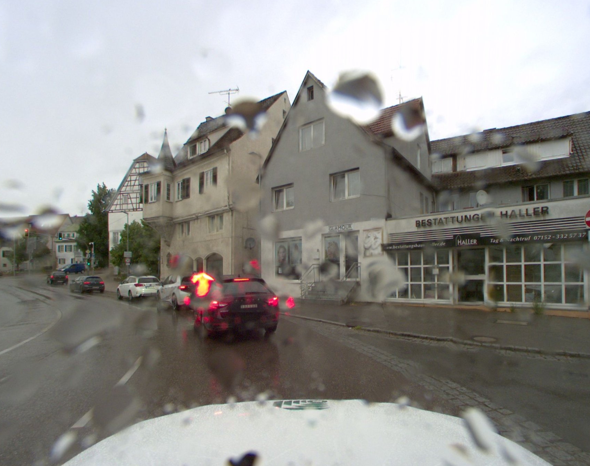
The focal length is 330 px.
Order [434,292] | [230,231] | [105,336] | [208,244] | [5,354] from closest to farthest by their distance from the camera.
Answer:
[5,354]
[105,336]
[434,292]
[230,231]
[208,244]

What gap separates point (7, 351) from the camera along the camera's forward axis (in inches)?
272

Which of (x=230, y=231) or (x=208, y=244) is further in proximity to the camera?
(x=208, y=244)

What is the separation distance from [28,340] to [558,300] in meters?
15.7

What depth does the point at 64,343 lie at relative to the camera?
759cm

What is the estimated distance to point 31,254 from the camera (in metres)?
58.8

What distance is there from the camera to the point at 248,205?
74.4 feet

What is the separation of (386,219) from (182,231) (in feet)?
56.3

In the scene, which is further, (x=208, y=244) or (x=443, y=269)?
(x=208, y=244)

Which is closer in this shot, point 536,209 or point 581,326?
point 581,326

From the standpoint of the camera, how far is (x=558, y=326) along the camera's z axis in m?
8.38

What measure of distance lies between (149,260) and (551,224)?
34.0 metres

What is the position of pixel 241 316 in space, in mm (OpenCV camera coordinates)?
(-1157, 1801, 7154)

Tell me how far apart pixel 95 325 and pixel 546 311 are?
563 inches

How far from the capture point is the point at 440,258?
13572 millimetres

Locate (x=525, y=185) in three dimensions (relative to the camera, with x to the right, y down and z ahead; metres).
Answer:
(14.14, -2.78, 21.02)

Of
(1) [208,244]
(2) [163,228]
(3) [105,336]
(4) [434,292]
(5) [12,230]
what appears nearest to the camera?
(3) [105,336]

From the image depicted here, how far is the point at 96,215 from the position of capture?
231ft

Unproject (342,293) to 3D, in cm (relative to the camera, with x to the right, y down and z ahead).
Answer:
(206, 263, 1437)

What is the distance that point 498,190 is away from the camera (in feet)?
69.5

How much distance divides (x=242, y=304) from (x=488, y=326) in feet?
20.7

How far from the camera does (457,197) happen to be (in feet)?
73.7

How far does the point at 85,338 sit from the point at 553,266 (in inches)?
568
